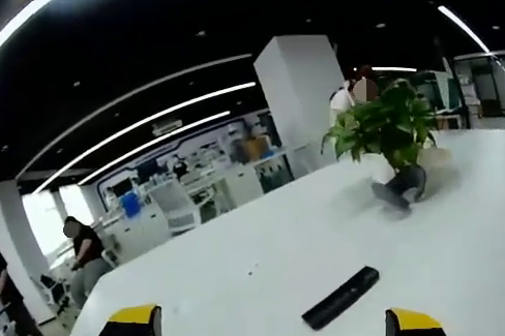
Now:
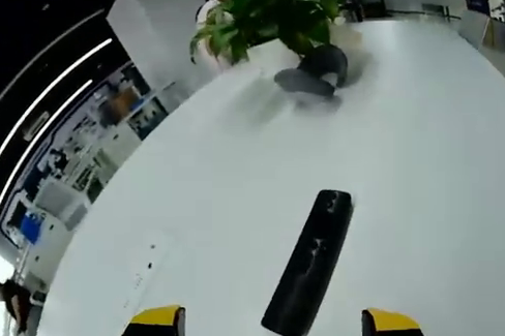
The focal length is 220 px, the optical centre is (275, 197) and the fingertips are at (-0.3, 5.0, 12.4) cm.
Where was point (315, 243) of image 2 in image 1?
[350, 290]
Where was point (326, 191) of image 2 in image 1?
[368, 267]
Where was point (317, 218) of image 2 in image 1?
[356, 278]
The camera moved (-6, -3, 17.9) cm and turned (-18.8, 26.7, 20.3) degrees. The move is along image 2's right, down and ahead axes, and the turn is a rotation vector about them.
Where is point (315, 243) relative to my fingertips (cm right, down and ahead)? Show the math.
In image 1: (350, 290)
Lens distortion: too large to triangulate
Depth ≈ 20.8 cm
Right of the camera = (x - centre x) · depth / focal length = (315 - 275) · 20.8 / 220 = 3.8 cm
Down from the camera = (y - centre y) · depth / focal length = (243 - 197) · 20.8 / 220 = 4.3 cm
From the fingertips = (right, down, depth) - fingertips = (3.8, 4.3, 20.8) - (-0.3, 5.0, 12.4) = (4.1, -0.7, 8.4) cm
Is that point where the fingertips would close? no
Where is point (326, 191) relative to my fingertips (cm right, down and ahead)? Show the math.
In image 1: (368, 267)
Lens distortion: too large to triangulate
Depth ≈ 24.0 cm
Right of the camera = (x - centre x) · depth / focal length = (326 - 275) · 24.0 / 220 = 5.6 cm
Down from the camera = (y - centre y) · depth / focal length = (191 - 197) · 24.0 / 220 = -0.7 cm
From the fingertips = (right, down, depth) - fingertips = (5.6, -0.7, 24.0) - (-0.3, 5.0, 12.4) = (5.9, -5.7, 11.6) cm
Is that point where the fingertips would close? no
